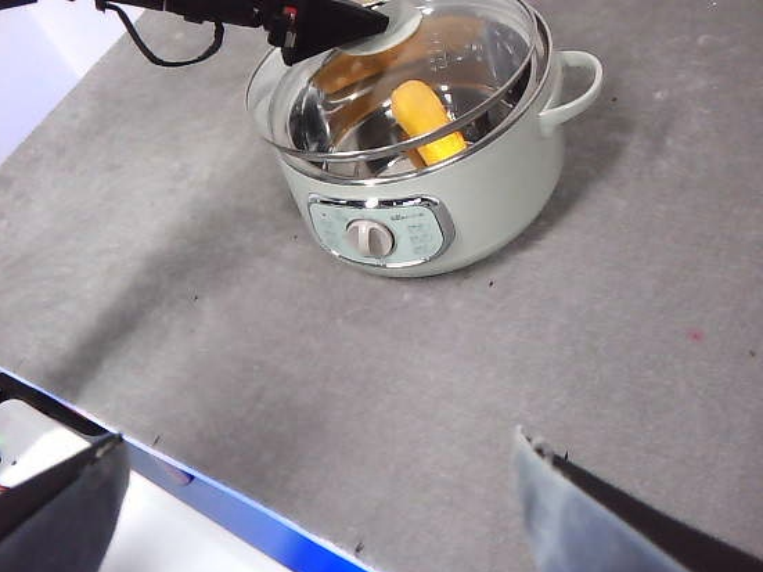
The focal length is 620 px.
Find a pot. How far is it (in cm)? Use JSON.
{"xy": [395, 213], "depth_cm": 46.6}
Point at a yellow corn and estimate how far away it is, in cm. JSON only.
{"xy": [417, 107], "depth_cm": 54.8}
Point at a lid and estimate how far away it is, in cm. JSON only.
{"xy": [321, 110], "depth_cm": 58.1}
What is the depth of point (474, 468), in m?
0.453
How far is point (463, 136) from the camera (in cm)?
49.9
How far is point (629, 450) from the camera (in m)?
0.425
